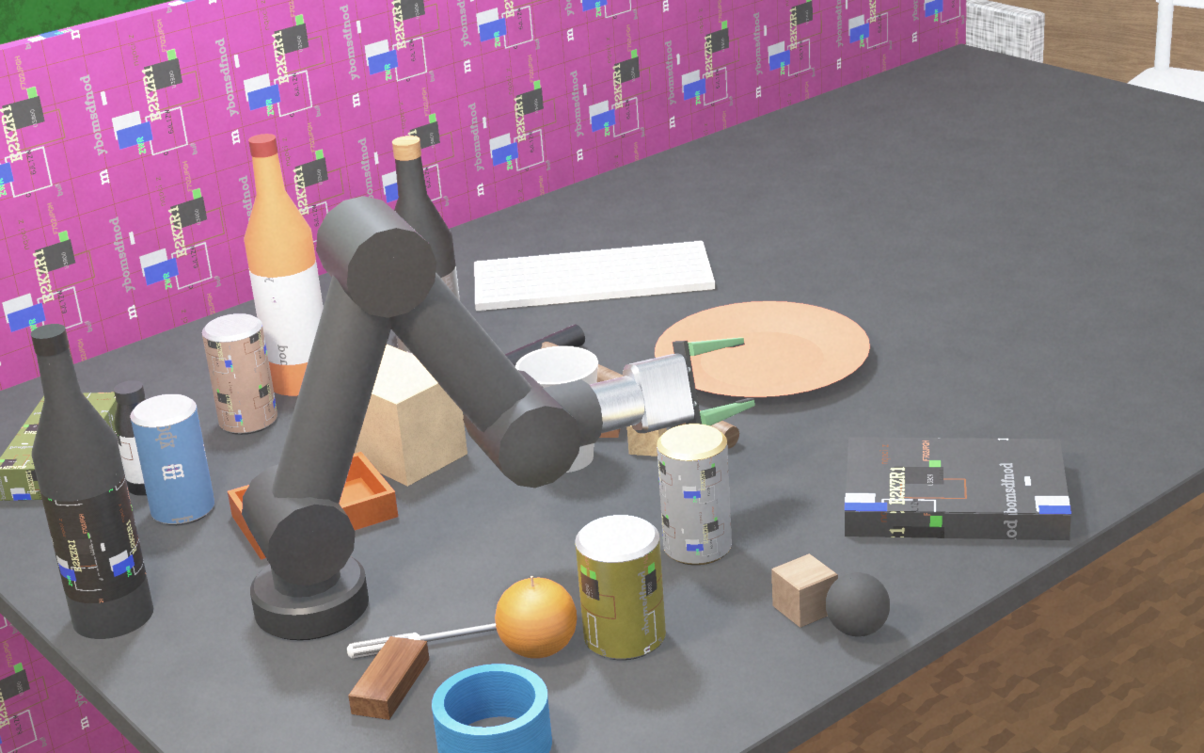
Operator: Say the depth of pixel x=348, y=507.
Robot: Roughly 6.1 ft.
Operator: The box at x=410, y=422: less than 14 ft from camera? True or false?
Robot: True.
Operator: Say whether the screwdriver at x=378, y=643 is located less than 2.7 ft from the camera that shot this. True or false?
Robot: False.
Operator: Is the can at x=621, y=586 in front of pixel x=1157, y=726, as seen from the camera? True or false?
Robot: True.
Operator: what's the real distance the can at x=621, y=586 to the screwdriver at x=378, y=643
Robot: Roughly 0.8 ft.
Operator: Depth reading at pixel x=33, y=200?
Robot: Roughly 7.1 ft.
